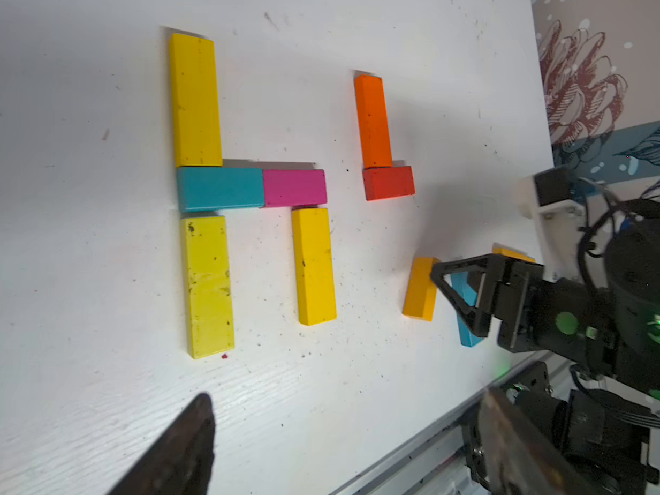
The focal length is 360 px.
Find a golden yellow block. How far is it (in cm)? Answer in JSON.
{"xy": [315, 267], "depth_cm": 29.8}
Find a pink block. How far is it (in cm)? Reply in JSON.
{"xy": [294, 187], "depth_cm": 29.6}
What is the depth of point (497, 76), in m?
0.545
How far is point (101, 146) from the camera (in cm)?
23.0
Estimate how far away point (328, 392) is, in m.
0.310
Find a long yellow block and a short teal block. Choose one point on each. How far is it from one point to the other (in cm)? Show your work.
Long yellow block: pixel (195, 100), depth ≈ 25.5 cm
Short teal block: pixel (219, 187), depth ≈ 25.8 cm
Difference across the image ≈ 6.0 cm
Depth difference = 25.8 - 25.5 = 0.3 cm
Straight-line distance = √(difference across the image² + depth difference²) = √(6.0² + 0.3²) = 6.0 cm
